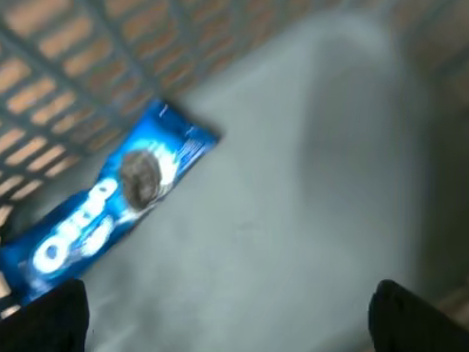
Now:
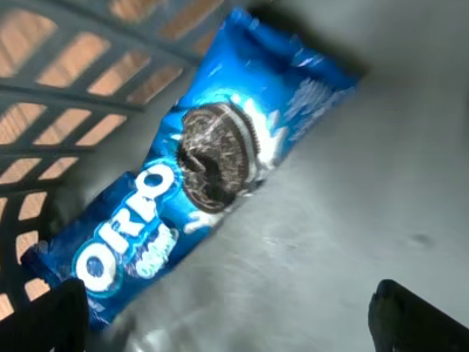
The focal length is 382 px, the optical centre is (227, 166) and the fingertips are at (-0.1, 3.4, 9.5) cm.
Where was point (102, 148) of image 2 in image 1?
[57, 181]
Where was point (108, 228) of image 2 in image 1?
[65, 224]
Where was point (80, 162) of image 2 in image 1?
[41, 188]
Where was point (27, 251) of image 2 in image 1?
out of view
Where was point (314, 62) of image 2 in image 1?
[195, 130]
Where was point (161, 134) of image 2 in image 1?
[107, 165]
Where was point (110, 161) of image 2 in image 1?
[60, 190]
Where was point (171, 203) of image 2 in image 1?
[113, 204]
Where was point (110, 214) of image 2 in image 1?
[68, 214]
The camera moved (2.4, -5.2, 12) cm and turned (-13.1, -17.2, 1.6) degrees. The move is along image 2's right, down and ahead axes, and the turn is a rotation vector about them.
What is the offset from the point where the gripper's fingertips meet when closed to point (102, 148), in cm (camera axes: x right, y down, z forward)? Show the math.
Same point in image 1: (57, 181)
Lens distortion: small
Corrected for the turn = (57, 181) rotated by (13.1, 17.2, -1.6) degrees = (180, 97)
Parallax in x = 180 − 102 = 78 px
Pixels from centre = 180 − 227 = -47 px
Depth = (focal length × move right − pixels from centre × move ahead) / parallax = (382 × 2.4 − (-47) × 12) / 78 = (916.8 − (-564)) / 78 = 1480.8 / 78 = 19.0 cm
Right of the camera = (x − centre x) × depth / focal length = (102 − 227) × 19.0 / 382 = -6.2 cm
Down from the camera = (y − centre y) × depth / focal length = (148 − 166) × 19.0 / 382 = -0.9 cm
From the fingertips = (right, down, depth) − fingertips = (-6.2, -0.9, 19.0) − (-0.1, 3.4, 9.5) = (-6.1, -4.3, 9.5) cm
Between the fingers? no
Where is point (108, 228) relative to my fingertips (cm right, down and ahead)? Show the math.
Same point in image 1: (65, 224)
Lens distortion: small
Corrected for the turn = (65, 224) rotated by (13.1, 17.2, -1.6) degrees = (190, 137)
Parallax in y = 137 − 228 = -91 px
Pixels from centre = 137 − 166 = -29 px
Depth = (focal length × move down − pixels from centre × move ahead) / parallax = (382 × (-5.2) − (-29) × 12) / (-91) = (-1986.4 − (-348)) / (-91) = -1638.4 / (-91) = 18.0 cm
Right of the camera = (x − centre x) × depth / focal length = (108 − 227) × 18.0 / 382 = -5.6 cm
Down from the camera = (y − centre y) × depth / focal length = (228 − 166) × 18.0 / 382 = 2.9 cm
From the fingertips = (right, down, depth) − fingertips = (-5.6, 2.9, 18.0) − (-0.1, 3.4, 9.5) = (-5.5, -0.5, 8.5) cm
Between the fingers? no
